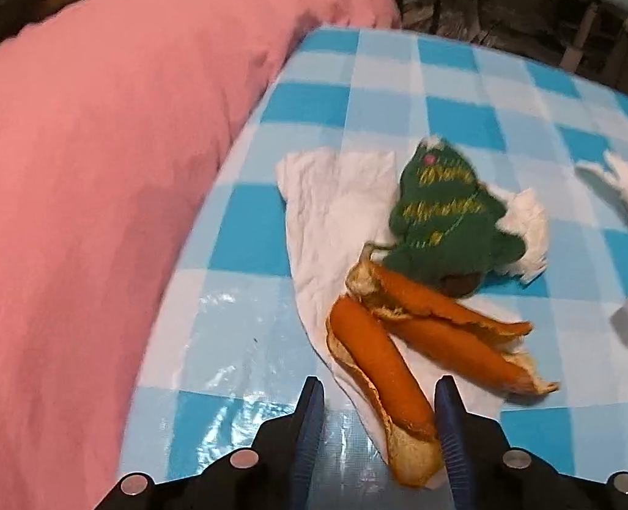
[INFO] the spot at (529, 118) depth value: 0.243 m
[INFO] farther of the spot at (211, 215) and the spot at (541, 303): the spot at (211, 215)
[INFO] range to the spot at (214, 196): 0.197 m
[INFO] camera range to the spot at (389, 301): 0.138 m
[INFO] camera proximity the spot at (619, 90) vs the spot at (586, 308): the spot at (586, 308)
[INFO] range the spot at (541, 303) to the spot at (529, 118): 0.167 m
